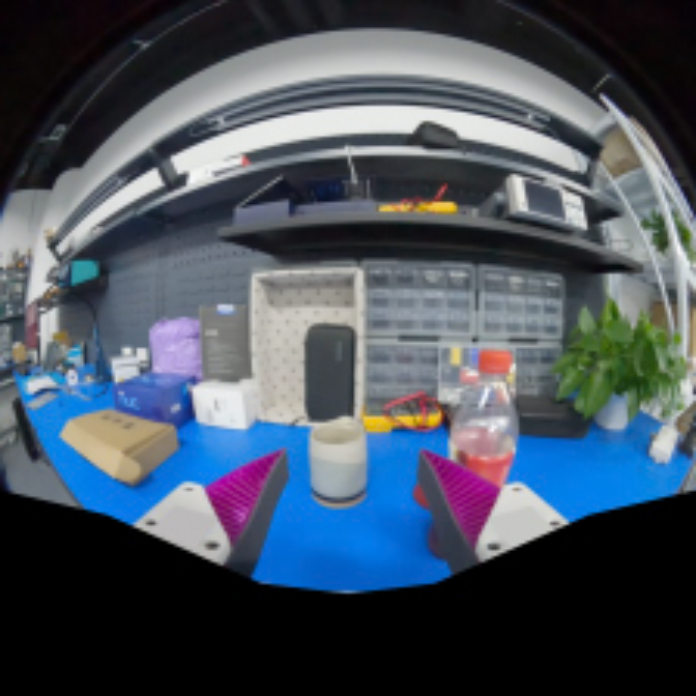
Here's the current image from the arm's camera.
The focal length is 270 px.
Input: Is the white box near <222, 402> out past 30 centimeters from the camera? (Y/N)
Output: Y
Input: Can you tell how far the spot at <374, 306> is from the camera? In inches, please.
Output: 25.1 inches
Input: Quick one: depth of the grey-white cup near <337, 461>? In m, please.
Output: 0.312 meters
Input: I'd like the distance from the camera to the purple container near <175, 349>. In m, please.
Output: 0.629 meters
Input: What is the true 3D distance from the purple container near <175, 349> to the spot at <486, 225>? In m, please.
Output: 0.804 meters
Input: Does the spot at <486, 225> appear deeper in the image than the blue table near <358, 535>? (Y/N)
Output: Y
